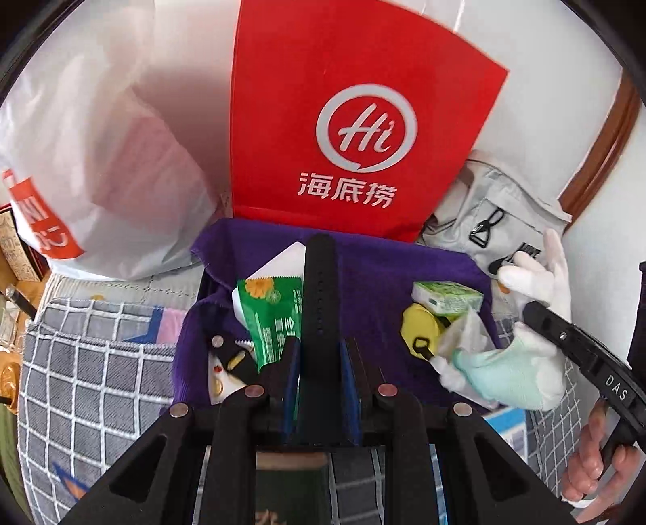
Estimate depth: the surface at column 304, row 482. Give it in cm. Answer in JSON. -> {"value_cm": 11.3}
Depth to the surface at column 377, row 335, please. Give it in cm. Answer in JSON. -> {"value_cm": 24.4}
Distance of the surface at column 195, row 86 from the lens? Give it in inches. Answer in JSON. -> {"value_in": 7.6}
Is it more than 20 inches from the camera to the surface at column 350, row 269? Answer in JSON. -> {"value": false}
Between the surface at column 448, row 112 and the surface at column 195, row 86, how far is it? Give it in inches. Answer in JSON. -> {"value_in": 10.5}
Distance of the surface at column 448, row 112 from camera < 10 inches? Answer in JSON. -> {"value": true}
